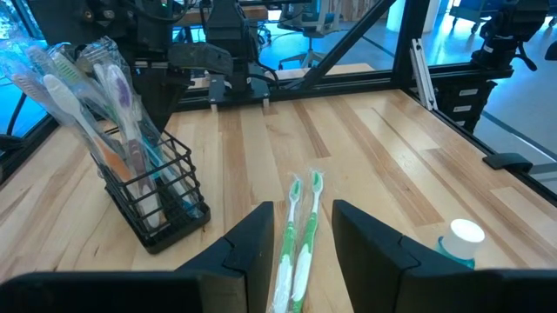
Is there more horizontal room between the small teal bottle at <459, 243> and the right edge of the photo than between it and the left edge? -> no
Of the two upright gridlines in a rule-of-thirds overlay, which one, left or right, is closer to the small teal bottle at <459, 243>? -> right
